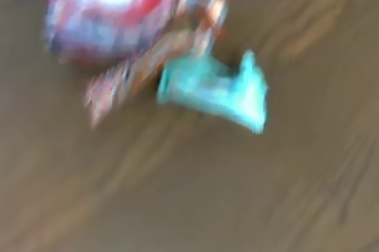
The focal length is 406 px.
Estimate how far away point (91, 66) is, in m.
0.461
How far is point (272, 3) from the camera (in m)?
0.496
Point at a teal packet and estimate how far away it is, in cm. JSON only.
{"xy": [216, 89], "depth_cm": 41.5}
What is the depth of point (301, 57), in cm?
47.9
